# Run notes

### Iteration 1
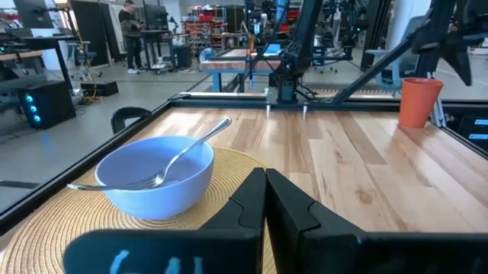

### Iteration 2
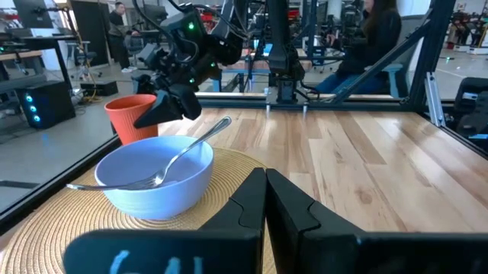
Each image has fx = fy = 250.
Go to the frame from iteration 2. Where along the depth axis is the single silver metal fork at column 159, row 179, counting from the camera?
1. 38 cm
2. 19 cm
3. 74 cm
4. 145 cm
1
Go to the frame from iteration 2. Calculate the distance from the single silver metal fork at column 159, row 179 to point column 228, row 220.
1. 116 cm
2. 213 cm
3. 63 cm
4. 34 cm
4
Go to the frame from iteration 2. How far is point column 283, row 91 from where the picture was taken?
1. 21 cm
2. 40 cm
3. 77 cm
3
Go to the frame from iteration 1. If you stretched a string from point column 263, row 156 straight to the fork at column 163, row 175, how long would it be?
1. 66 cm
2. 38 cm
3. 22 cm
3
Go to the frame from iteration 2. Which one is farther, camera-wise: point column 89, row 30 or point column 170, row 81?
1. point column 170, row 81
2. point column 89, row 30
2
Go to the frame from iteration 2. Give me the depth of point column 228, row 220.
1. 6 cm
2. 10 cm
1
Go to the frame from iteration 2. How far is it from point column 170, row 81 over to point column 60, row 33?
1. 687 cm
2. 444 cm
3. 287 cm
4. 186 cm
2
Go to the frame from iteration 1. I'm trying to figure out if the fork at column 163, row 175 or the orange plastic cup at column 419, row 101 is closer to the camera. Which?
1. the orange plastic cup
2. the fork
2
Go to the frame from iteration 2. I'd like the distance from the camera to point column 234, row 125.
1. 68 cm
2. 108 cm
1
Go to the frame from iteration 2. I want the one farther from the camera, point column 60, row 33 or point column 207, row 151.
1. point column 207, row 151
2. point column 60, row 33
2
